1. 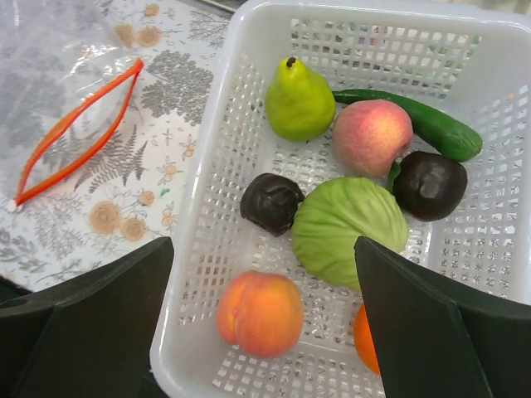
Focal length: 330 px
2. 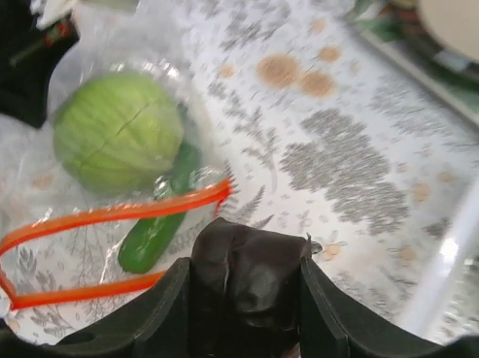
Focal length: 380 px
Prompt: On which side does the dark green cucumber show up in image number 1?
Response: Right

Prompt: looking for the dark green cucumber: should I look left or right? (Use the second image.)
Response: Left

